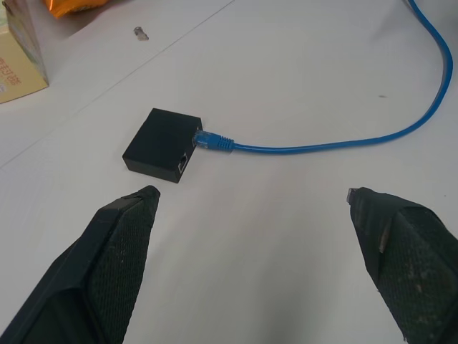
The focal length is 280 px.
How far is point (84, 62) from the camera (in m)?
0.28
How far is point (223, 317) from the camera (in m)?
0.15
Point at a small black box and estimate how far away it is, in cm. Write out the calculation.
Position in the image: (159, 150)
Edges: (136, 133), (191, 154)
Size in the image = √((191 − 136)² + (154 − 133)²) = 59 px
Actual size ≈ 4.6 cm
Depth = focal length × actual size / size in the image = 280 × 4.6 / 59 = 21.8 cm
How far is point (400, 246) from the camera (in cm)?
7.1
